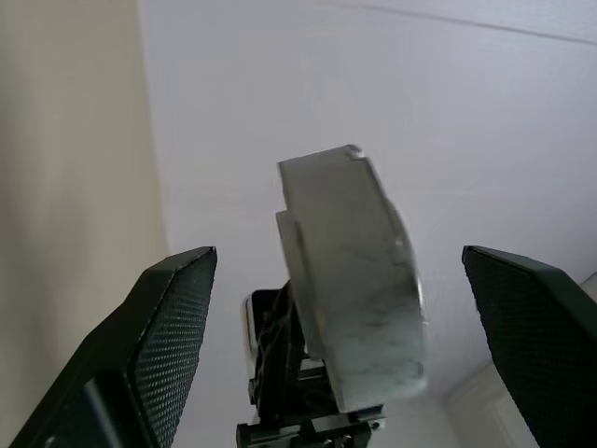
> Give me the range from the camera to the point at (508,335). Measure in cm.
I'd estimate 8.2 cm.
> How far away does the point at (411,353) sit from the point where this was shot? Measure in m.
0.093 m.
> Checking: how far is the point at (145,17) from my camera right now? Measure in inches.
The camera is 18.4 in from the point at (145,17).
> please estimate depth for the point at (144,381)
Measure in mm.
61 mm from the camera.
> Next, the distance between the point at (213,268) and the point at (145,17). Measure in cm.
They're about 49.6 cm apart.
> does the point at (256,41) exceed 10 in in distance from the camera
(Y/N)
Y
